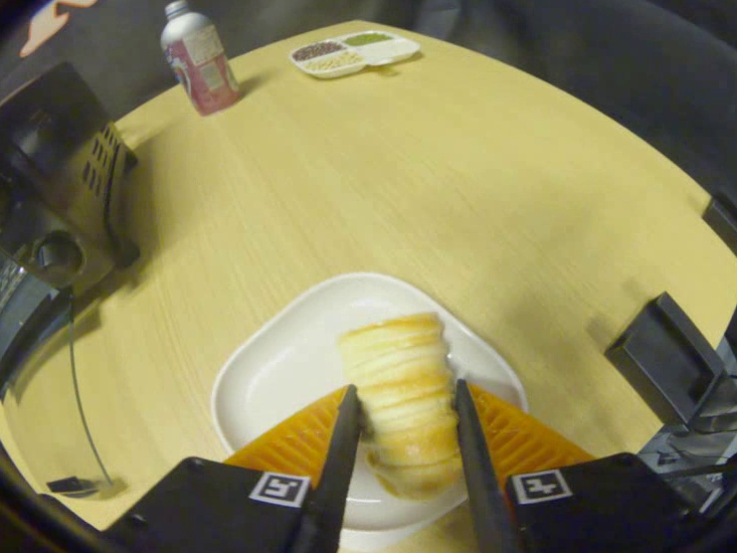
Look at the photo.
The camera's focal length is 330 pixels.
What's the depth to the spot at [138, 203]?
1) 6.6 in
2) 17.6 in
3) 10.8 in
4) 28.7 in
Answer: 3)
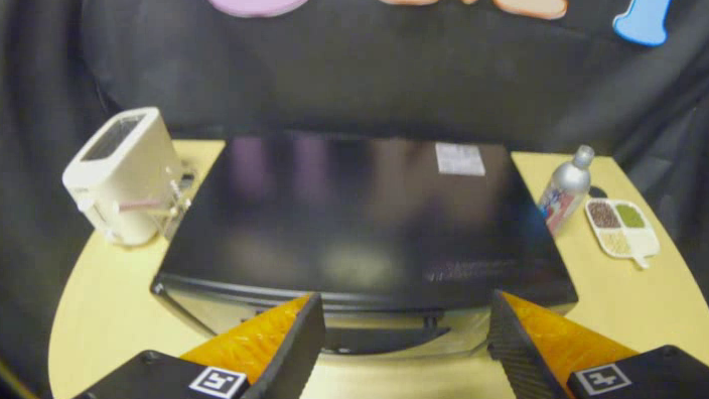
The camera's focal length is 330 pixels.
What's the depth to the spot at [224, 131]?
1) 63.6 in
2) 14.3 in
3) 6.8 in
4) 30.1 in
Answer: 4)
